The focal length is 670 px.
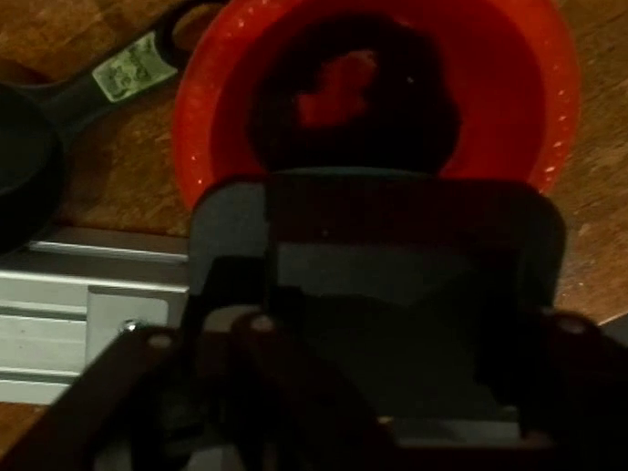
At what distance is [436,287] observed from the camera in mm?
145

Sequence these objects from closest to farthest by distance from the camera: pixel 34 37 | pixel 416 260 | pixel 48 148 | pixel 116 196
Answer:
pixel 416 260
pixel 34 37
pixel 48 148
pixel 116 196

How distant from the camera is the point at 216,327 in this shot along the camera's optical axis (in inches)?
5.54

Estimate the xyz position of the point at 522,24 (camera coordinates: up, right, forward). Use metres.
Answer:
(0.069, 0.067, 0.223)

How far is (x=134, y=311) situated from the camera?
0.912 ft

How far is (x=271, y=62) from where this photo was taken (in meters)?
0.268

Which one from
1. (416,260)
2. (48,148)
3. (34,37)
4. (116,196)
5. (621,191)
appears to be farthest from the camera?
(621,191)

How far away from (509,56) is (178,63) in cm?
11.7

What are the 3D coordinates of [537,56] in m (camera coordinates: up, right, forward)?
(0.060, 0.074, 0.230)

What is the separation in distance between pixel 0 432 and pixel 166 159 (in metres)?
0.204

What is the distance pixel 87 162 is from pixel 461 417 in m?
0.203

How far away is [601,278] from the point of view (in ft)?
1.210

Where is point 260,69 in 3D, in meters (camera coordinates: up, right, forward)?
(0.066, -0.022, 0.264)

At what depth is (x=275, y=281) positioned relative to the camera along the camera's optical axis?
144 mm

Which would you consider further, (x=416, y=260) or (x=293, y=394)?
(x=416, y=260)

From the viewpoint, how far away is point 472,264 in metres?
0.144

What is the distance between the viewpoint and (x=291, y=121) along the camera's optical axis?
0.286 m

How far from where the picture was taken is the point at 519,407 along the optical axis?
140 mm

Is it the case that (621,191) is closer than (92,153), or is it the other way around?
(92,153)

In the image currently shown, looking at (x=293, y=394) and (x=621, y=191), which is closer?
(x=293, y=394)

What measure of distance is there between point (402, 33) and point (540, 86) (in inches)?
2.41

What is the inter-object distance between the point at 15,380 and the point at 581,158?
28.1 centimetres

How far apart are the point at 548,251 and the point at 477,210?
0.018m
